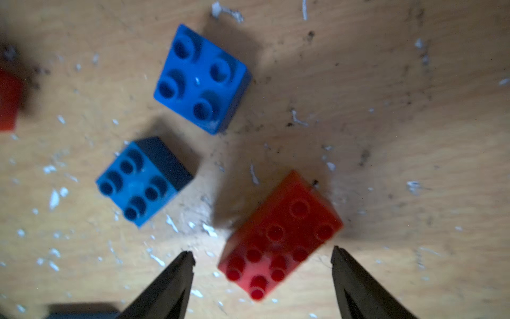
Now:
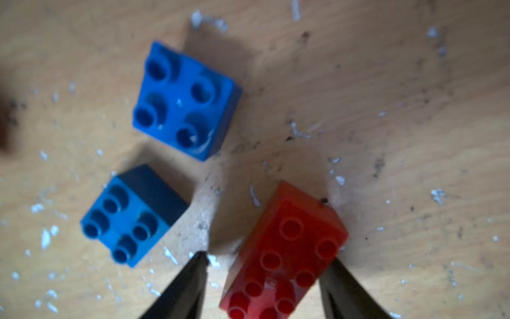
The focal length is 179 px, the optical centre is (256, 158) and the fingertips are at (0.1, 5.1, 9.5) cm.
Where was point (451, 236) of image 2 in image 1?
[421, 224]
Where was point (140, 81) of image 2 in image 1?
[164, 57]
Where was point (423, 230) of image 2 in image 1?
[398, 216]
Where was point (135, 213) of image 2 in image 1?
[148, 176]
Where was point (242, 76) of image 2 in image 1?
[252, 65]
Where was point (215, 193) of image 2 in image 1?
[218, 168]
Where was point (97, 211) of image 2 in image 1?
[113, 172]
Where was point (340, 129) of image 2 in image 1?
[334, 120]
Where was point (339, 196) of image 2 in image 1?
[328, 180]
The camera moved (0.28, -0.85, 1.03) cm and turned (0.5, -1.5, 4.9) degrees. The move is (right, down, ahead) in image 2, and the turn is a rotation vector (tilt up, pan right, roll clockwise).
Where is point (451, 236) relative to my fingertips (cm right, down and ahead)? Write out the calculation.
In image 1: (421, 224)
Lens distortion: small
With the camera's turn undone = (421, 224) rotated by (-0.5, 1.5, -4.9) degrees = (436, 213)
Shift in y = 213 - 236 = -23 px
Pixels from centre = 213 - 158 = 55 px
Depth = (focal length * move down - pixels from centre * move ahead) / shift = (179 * (-0.85) - 55 * 1.03) / (-23) = (-152.15 - 56.65) / (-23) = -208.8 / (-23) = 9.1 cm
Right of the camera: about 9.9 cm
Down from the camera: about 3.7 cm
From the fingertips = (right, down, depth) - fingertips = (9.9, 3.7, 9.1) - (0.1, 5.1, 9.5) = (9.8, -1.4, -0.4) cm
Is that point where the fingertips would close? no
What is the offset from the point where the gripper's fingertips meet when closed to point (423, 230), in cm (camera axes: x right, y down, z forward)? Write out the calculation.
In image 1: (398, 216)
Lens distortion: small
With the camera's turn undone = (398, 216) rotated by (-0.5, 1.5, -4.9) degrees = (411, 206)
Shift in y = 206 - 230 = -24 px
Pixels from centre = 206 - 158 = 48 px
Depth = (focal length * move down - pixels from centre * move ahead) / shift = (179 * (-0.85) - 48 * 1.03) / (-24) = (-152.15 - 49.44) / (-24) = -201.59 / (-24) = 8.4 cm
Right of the camera: about 7.8 cm
Down from the camera: about 3.1 cm
From the fingertips = (right, down, depth) - fingertips = (7.8, 3.1, 8.4) - (0.1, 5.1, 9.5) = (7.7, -2.0, -1.1) cm
Is that point where the fingertips would close? no
